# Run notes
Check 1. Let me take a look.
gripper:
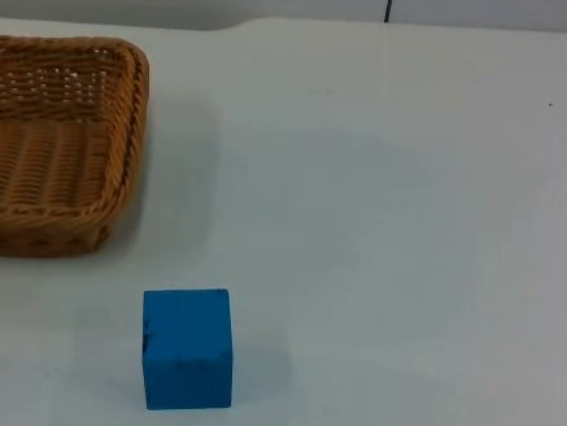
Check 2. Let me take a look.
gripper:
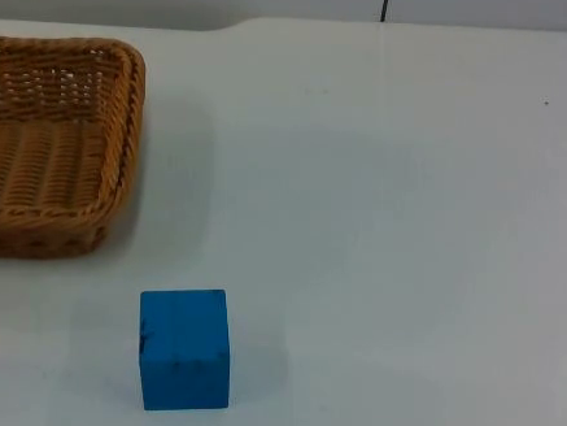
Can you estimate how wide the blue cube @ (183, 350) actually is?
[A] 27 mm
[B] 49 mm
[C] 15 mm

B

